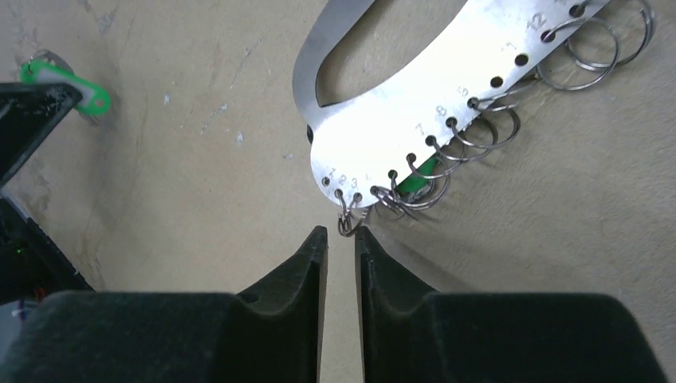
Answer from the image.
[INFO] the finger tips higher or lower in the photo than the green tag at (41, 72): lower
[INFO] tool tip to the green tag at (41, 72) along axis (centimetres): 11.5
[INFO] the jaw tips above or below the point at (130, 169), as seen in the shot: below
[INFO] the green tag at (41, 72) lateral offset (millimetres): 190 left
